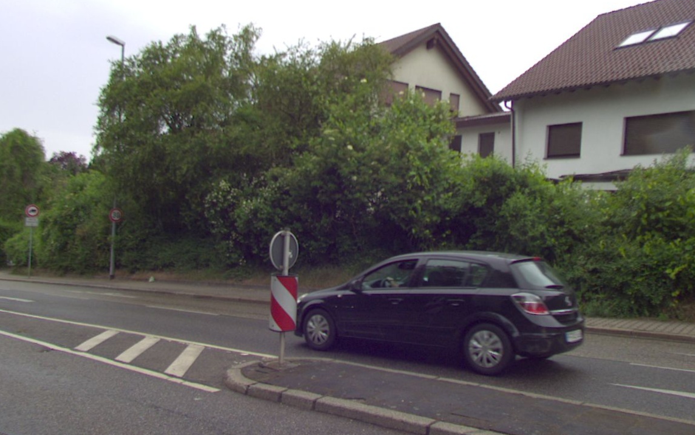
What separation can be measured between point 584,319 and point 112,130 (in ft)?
68.9

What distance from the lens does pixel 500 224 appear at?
49.7 ft

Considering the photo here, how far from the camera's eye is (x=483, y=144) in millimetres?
30407

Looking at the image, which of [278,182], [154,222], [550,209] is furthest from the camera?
[154,222]

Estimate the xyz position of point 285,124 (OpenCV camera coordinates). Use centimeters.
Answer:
(-203, -290, 1949)

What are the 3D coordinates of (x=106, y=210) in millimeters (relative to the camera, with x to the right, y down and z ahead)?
(-10802, -293, 26774)

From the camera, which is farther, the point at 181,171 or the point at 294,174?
the point at 181,171

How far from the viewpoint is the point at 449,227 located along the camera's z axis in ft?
57.3

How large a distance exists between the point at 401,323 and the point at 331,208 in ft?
37.7

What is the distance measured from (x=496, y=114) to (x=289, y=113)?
14.3m

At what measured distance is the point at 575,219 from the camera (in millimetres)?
14635

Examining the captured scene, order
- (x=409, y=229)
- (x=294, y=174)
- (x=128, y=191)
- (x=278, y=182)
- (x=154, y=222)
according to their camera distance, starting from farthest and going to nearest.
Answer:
(x=154, y=222), (x=128, y=191), (x=278, y=182), (x=294, y=174), (x=409, y=229)

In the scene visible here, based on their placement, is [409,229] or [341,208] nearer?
[409,229]

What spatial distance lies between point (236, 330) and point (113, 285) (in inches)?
617

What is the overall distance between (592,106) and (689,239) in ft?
39.0

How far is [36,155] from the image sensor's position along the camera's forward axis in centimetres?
4756

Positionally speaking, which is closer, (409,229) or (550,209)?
(550,209)

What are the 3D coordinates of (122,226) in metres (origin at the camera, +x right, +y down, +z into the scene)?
(-9.94, 0.38, 26.42)

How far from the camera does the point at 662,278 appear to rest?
1250cm

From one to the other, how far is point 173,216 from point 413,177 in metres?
12.4

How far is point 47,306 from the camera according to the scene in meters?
15.2

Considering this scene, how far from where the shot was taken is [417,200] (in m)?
16.4

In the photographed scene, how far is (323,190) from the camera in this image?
695 inches
